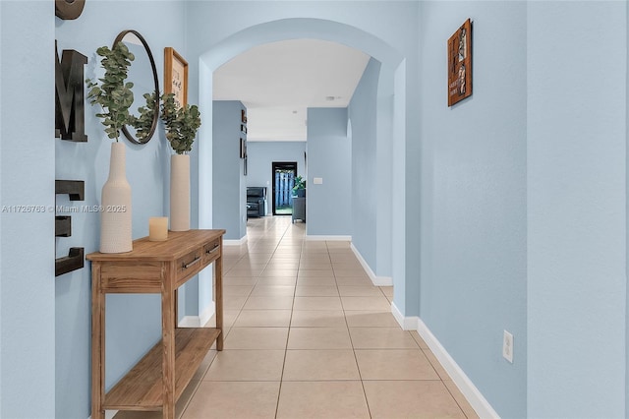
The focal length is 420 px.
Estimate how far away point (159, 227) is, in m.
2.094
